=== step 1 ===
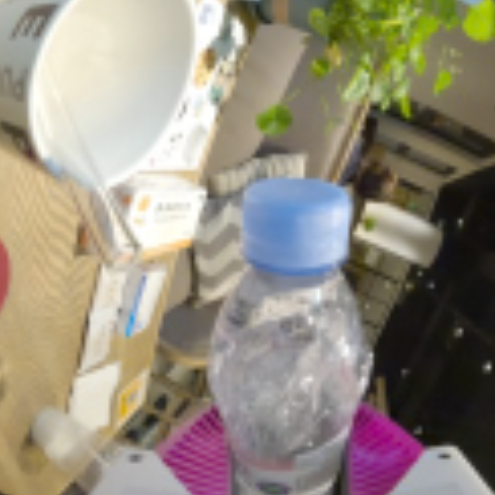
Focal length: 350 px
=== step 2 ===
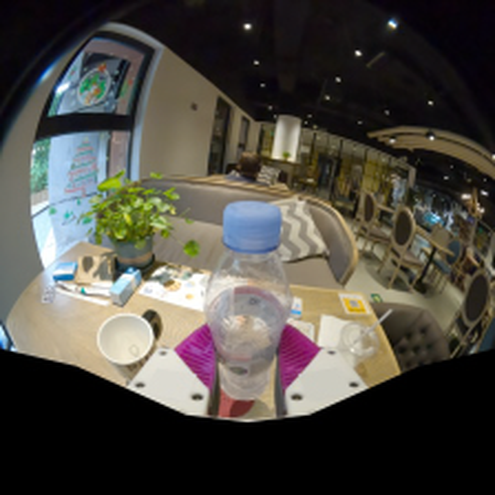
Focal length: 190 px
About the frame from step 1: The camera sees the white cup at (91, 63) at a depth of 14.6 centimeters.
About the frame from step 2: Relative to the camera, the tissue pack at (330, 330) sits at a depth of 42.9 centimeters.
